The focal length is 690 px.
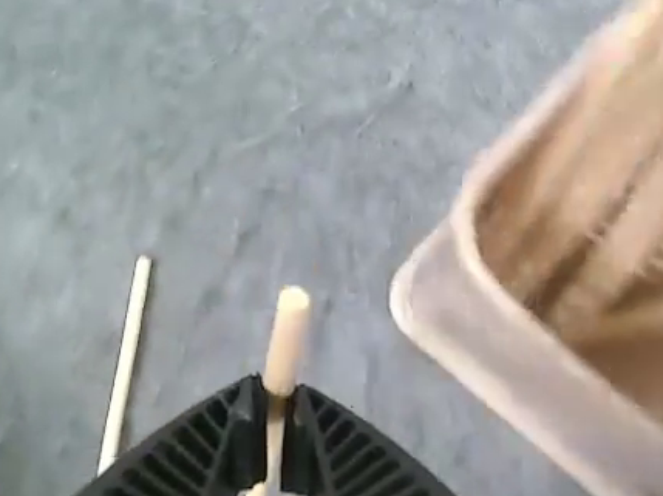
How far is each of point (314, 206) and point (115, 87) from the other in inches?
3.98

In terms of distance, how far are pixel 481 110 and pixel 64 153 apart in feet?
0.580

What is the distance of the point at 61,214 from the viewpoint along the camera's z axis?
0.956 feet

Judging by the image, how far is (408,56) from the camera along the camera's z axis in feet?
0.987

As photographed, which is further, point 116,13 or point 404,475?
point 116,13

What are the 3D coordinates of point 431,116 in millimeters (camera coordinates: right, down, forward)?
(42, -55, 296)

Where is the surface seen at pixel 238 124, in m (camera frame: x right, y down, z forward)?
(-0.039, -0.052, 0.298)

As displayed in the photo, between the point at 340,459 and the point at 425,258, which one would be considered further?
the point at 425,258

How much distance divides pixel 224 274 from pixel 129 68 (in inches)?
3.94

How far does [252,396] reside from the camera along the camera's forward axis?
12.2 centimetres

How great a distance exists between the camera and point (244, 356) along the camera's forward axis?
27.9 cm

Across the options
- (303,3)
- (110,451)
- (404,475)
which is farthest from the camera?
(303,3)

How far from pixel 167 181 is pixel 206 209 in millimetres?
20

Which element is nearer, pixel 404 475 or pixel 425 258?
pixel 404 475

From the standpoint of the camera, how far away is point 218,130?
0.297 m

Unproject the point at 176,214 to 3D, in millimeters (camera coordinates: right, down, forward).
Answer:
(-64, -14, 290)

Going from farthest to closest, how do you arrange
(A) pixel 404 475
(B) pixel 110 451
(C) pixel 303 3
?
(C) pixel 303 3 → (B) pixel 110 451 → (A) pixel 404 475

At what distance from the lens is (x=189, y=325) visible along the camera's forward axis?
0.282m

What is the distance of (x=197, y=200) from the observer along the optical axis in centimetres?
29.1

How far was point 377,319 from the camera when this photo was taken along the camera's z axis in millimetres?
281

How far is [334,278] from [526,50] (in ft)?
0.417

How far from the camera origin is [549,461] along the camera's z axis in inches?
10.73

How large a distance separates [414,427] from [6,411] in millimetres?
163
